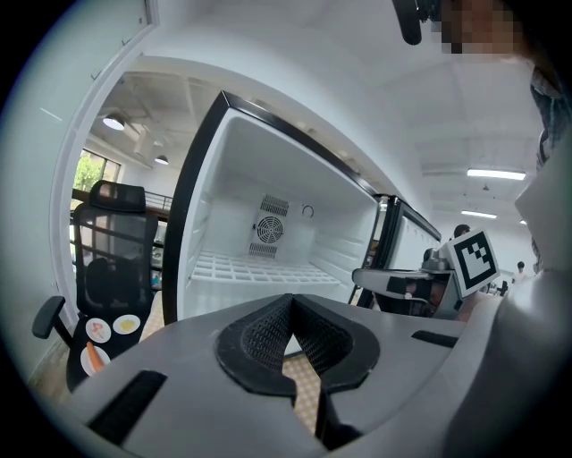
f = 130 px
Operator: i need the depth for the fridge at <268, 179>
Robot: 35.7 cm, roughly.
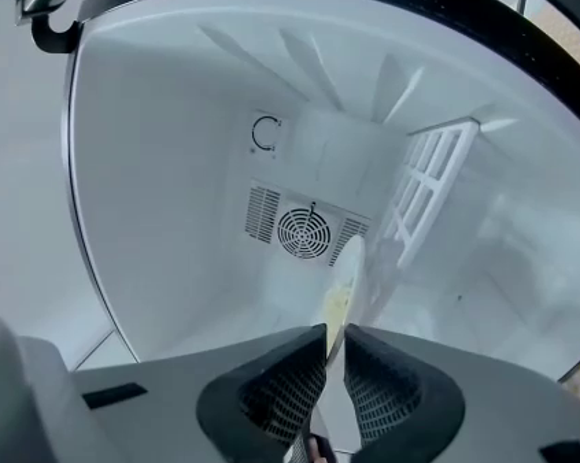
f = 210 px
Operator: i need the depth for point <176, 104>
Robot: 17.2 cm, roughly.
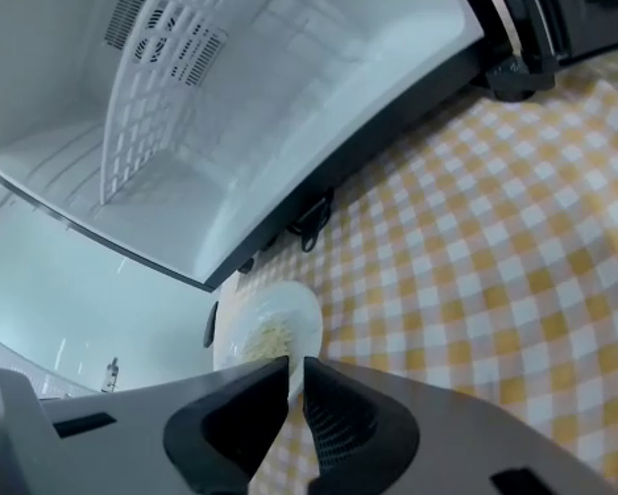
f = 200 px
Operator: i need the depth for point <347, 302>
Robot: 13.7 cm, roughly.
